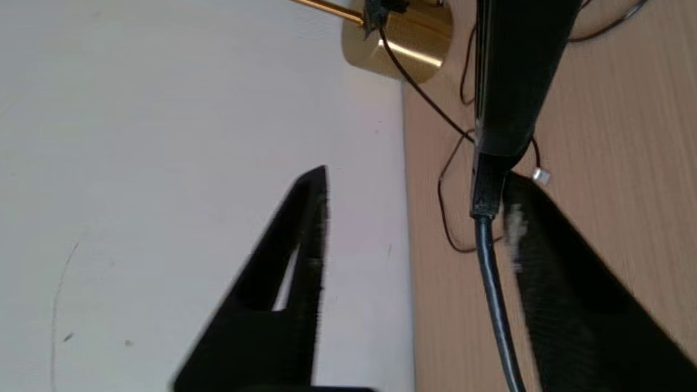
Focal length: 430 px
**From where this photo was taken, how far away is the spot at pixel column 171, row 302, in mm? Roughly is fine. Leave out the unit.**
424

**From where this photo was taken, how far away is the spot at pixel column 84, row 237, in mm? Roughly is fine. Leave out the unit.**
401

**From where this photo was taken, how far away is the spot at pixel column 157, row 54, in mm? Roughly is fine. Leave out the unit.**
471

